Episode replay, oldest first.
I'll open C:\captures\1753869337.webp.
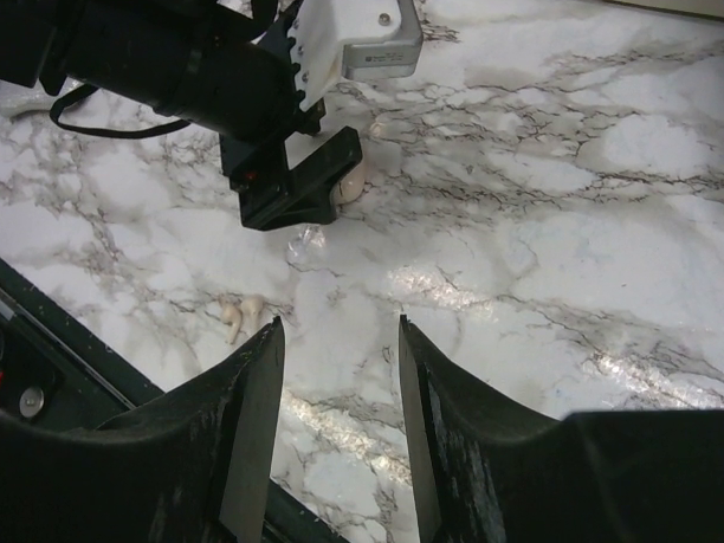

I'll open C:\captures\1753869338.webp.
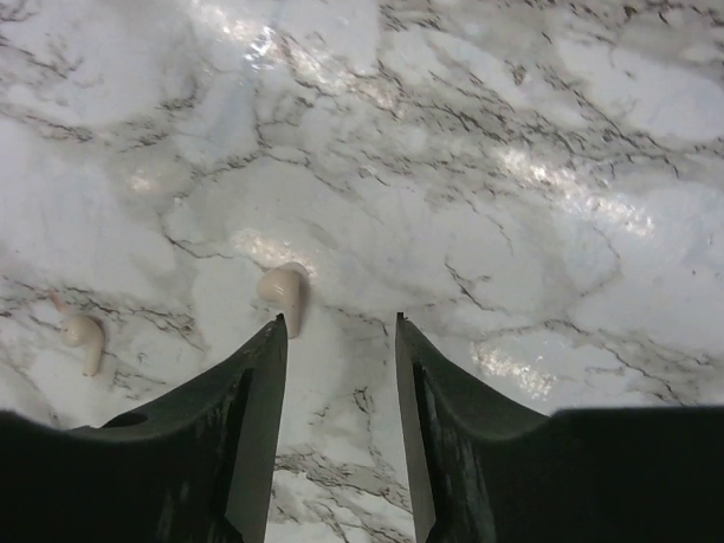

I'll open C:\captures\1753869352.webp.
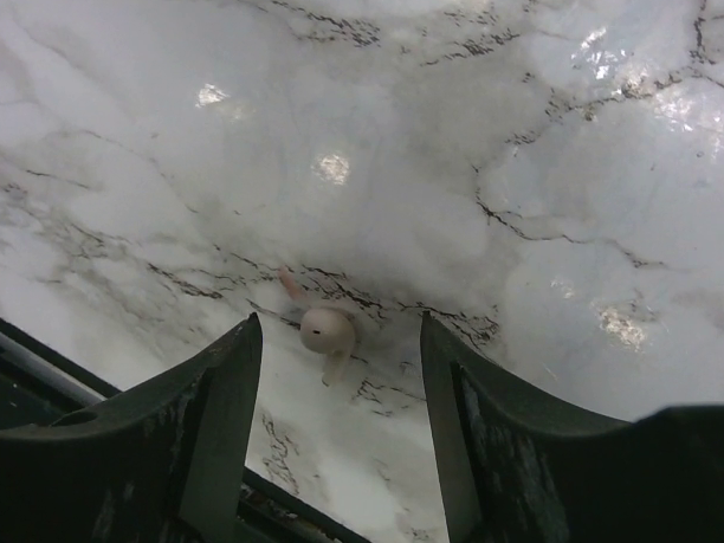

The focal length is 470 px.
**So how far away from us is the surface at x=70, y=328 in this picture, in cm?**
19.2

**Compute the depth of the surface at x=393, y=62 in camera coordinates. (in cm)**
12.6

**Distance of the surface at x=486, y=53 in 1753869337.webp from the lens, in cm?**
37.1

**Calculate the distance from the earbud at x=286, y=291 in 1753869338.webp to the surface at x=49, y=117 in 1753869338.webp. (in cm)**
13.1

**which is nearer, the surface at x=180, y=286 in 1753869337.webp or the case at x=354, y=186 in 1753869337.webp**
case at x=354, y=186 in 1753869337.webp

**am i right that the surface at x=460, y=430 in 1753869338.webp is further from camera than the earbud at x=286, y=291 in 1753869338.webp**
No.

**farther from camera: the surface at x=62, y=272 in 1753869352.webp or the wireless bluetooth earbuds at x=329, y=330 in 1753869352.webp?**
surface at x=62, y=272 in 1753869352.webp

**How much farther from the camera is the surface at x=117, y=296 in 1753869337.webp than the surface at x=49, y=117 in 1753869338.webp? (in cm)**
23.6

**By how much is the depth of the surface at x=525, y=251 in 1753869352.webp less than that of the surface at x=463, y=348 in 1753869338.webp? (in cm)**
6.5

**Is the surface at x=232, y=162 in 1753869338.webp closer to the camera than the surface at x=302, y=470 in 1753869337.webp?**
Yes.

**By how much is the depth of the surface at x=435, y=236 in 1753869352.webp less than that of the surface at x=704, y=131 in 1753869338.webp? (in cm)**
3.1

